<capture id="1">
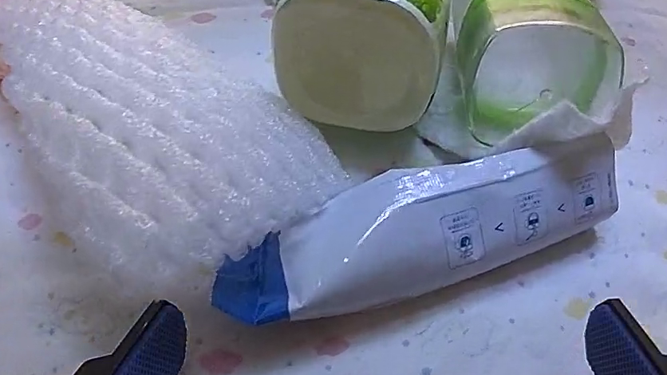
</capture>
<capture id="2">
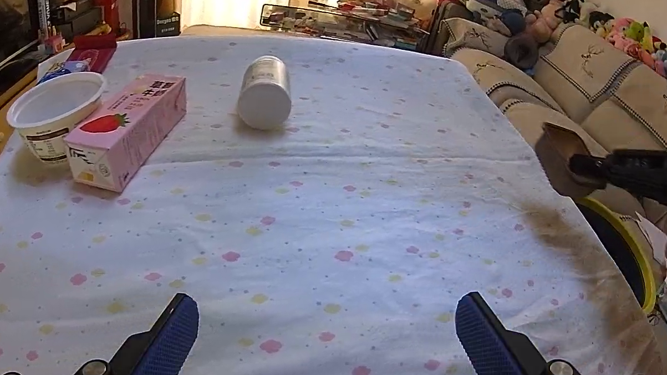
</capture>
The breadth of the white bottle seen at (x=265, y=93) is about 1.7 inches.
